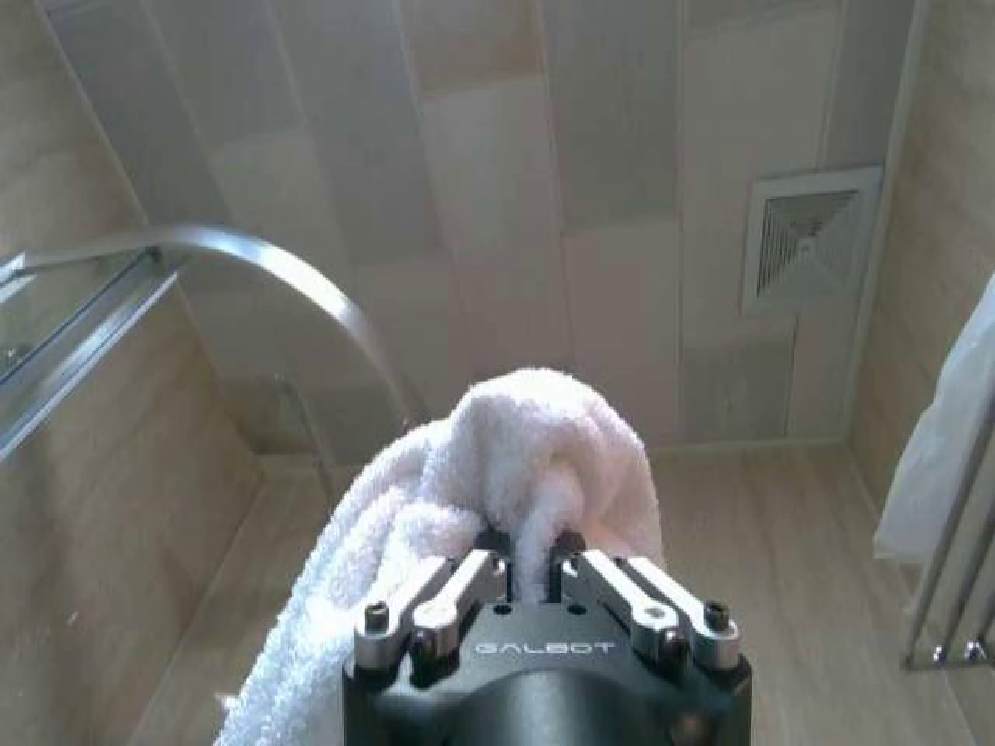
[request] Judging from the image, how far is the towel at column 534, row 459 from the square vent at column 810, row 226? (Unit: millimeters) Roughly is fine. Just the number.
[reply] 1271
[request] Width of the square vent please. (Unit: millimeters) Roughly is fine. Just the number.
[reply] 282
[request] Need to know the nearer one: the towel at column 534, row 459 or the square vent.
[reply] towel
